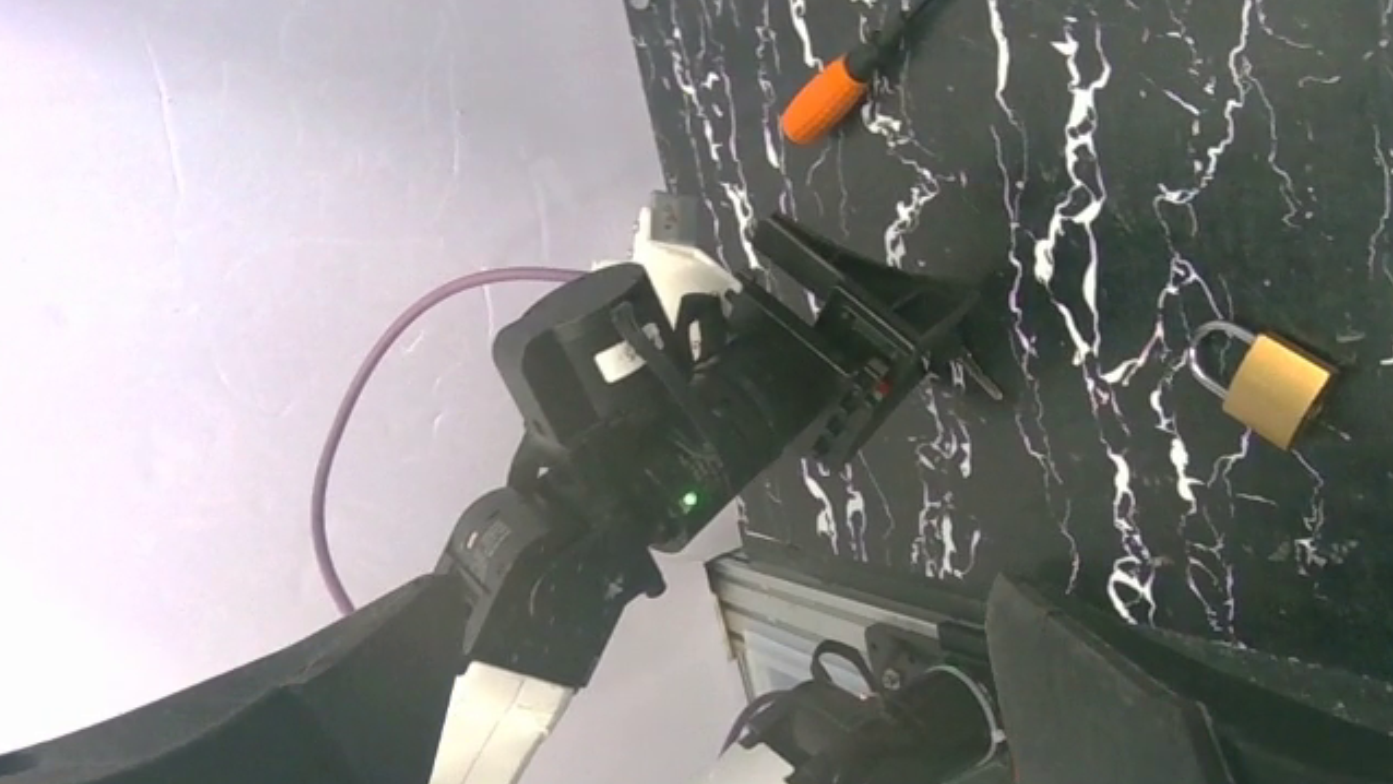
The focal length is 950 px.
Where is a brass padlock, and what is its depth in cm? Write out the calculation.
Pixel: (1271, 398)
Edge pixels: (1231, 414), (1274, 338)
Apparent span = sqrt((1274 - 1231)^2 + (414 - 338)^2) = 87 px
Actual span: about 3.4 cm
Depth = focal length * actual span / apparent span = 950 * 3.4 / 87 = 37.1 cm
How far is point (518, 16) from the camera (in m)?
0.728
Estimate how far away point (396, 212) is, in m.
0.693
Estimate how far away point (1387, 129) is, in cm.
31.7
